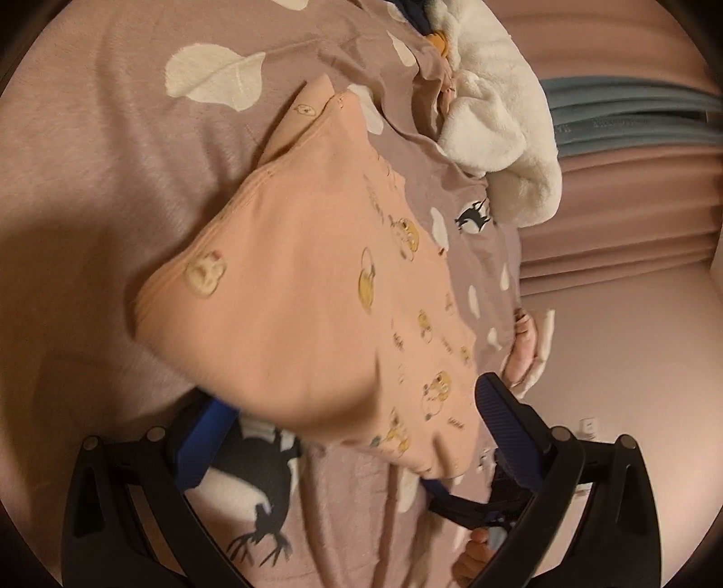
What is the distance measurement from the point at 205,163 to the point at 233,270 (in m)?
0.06

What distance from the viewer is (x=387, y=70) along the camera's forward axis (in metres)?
0.24

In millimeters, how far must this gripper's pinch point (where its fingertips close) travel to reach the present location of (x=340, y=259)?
56

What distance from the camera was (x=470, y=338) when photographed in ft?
1.17

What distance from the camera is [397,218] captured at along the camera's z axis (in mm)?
238

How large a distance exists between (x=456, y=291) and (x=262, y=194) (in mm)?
365

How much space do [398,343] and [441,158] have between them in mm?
326

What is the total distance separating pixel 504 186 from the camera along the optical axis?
476 mm

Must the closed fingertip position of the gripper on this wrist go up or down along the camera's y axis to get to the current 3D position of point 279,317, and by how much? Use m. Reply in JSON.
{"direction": "up", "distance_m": 0.028}

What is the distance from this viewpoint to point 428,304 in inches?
9.91

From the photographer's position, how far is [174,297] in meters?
0.06

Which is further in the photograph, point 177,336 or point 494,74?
point 494,74

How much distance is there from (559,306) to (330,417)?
1.82 metres

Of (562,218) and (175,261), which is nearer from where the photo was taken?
(175,261)

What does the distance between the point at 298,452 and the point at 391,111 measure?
354mm

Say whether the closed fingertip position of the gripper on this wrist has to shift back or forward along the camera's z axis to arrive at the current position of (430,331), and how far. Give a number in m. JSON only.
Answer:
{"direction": "forward", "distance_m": 0.112}

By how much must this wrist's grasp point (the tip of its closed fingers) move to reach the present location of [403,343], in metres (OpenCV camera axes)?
(0.029, -0.001, 0.060)

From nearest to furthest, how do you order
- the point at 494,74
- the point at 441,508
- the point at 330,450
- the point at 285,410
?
the point at 285,410 < the point at 330,450 < the point at 441,508 < the point at 494,74

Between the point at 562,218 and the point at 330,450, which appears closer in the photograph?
the point at 330,450

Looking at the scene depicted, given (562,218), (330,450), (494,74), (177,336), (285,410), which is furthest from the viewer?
(562,218)

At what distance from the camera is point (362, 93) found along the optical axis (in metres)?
0.24

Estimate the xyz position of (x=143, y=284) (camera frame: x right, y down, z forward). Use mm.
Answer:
(-71, -4, 69)

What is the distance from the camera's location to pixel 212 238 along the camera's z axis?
0.07 m

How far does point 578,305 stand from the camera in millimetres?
1337

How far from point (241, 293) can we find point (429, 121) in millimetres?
420

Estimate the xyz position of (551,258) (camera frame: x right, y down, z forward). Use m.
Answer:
(1.129, -0.218, 1.370)

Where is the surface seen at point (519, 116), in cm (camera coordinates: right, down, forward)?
(27.5, -31.2, 35.0)
